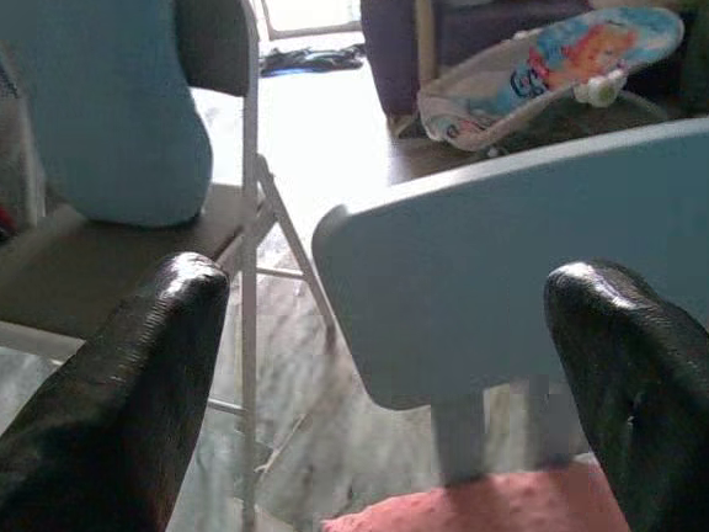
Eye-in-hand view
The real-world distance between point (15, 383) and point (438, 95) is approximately 1240 mm.
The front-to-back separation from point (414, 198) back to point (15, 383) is 745 mm.
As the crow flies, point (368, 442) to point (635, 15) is 1271 mm.
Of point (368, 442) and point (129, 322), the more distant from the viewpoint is point (368, 442).
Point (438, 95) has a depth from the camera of 1378 mm.
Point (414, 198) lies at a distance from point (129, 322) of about 268 mm.
